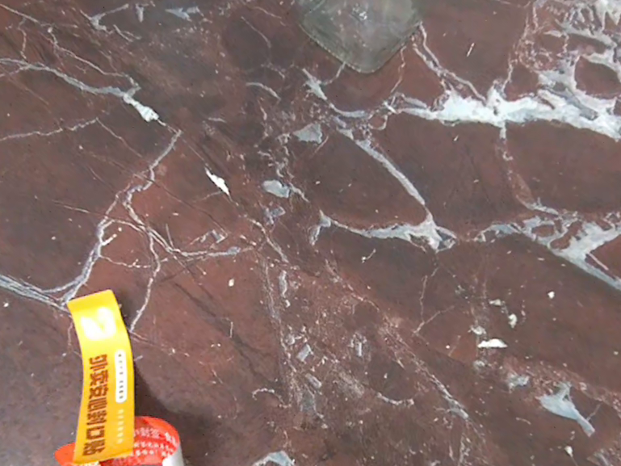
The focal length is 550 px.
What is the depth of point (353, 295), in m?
0.245
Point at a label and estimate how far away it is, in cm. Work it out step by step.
Pixel: (102, 438)
Opposite edges: (99, 292), (104, 459)
Apparent span = √((104 - 99)² + (459 - 292)²) = 167 px
Actual span ≈ 6.8 cm
Depth = focal length × actual span / apparent span = 550 × 6.8 / 167 = 22.4 cm
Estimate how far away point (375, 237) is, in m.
0.253
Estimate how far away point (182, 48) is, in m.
0.277
